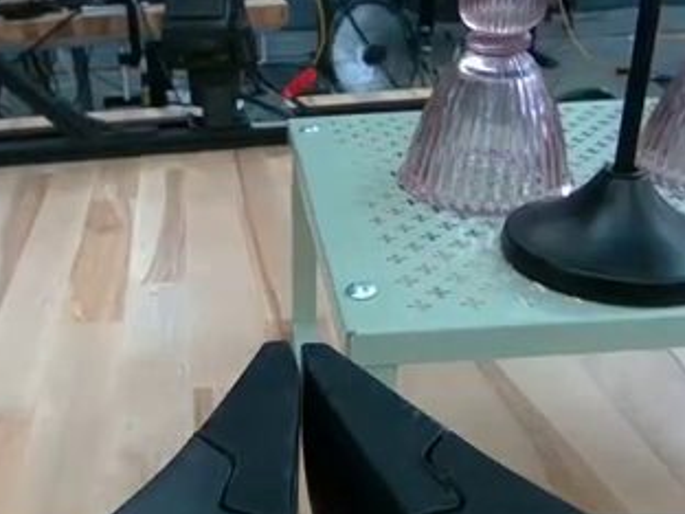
The z-distance from the camera to the point at (172, 444) is 35 cm.
Looking through the camera, the point at (629, 233) is about 23 cm away.
In camera coordinates, the point at (563, 473) has a depth of 35 cm.
